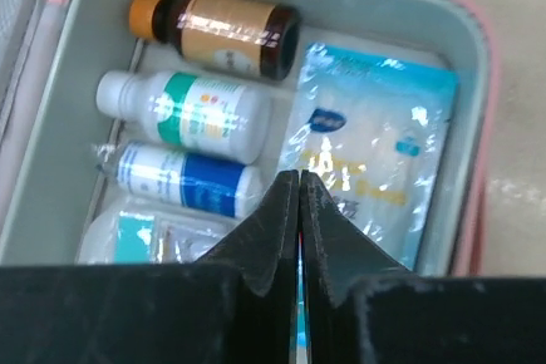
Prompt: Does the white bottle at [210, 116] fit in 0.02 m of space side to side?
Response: no

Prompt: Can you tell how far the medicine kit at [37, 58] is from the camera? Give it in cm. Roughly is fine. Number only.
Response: 26

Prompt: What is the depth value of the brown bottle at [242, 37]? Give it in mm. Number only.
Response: 276

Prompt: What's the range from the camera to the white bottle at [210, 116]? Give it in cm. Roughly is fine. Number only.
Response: 27

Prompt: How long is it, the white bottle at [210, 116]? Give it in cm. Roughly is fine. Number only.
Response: 10

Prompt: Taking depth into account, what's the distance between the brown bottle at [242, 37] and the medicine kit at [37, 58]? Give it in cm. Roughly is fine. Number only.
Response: 11

